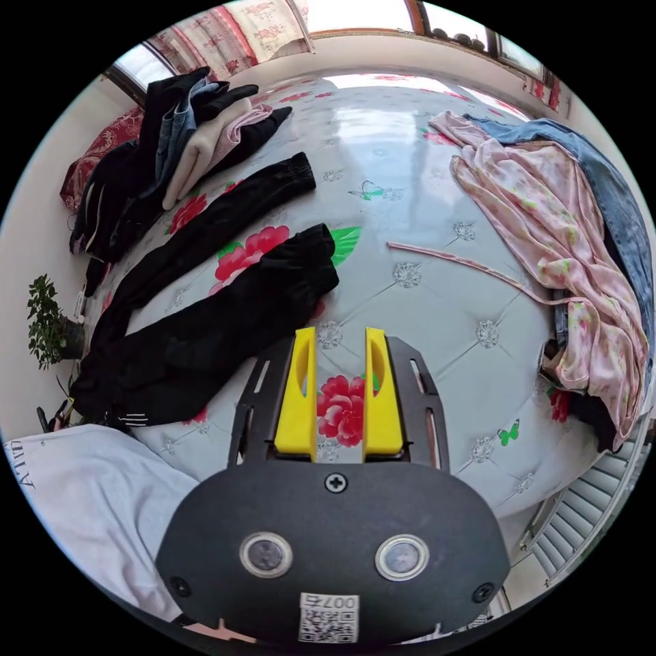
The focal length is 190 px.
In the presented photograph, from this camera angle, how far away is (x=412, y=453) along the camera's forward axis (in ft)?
0.175

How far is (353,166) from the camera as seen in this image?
0.266 m

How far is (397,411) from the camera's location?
0.223 feet

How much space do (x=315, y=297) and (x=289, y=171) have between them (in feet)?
0.890

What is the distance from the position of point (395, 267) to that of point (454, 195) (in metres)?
0.184

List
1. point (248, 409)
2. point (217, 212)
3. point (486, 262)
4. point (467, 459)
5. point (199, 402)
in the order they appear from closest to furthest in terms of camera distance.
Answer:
point (248, 409) → point (467, 459) → point (486, 262) → point (199, 402) → point (217, 212)

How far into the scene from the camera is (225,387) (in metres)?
0.241

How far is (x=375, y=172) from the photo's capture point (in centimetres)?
25.4

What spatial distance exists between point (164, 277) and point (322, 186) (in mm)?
372

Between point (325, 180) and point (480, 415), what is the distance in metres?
0.416

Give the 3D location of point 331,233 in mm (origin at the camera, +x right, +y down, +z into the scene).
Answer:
(3, -140, 244)

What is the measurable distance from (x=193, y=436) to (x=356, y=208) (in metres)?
0.437

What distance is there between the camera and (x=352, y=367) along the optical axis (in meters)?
0.208

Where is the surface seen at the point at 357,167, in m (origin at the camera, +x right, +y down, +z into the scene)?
(0.050, -0.298, 0.264)

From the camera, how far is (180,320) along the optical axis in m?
0.262

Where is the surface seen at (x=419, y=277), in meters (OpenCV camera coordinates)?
(0.109, -0.068, 0.208)

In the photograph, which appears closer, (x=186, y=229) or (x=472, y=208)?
(x=472, y=208)

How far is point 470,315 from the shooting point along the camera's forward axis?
189mm

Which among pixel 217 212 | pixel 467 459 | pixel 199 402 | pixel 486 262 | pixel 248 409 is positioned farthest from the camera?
pixel 217 212

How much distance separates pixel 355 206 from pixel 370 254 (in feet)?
0.300

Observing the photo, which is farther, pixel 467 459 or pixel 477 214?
pixel 477 214

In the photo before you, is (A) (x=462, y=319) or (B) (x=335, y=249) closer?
(A) (x=462, y=319)

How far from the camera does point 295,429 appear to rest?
2.53 inches
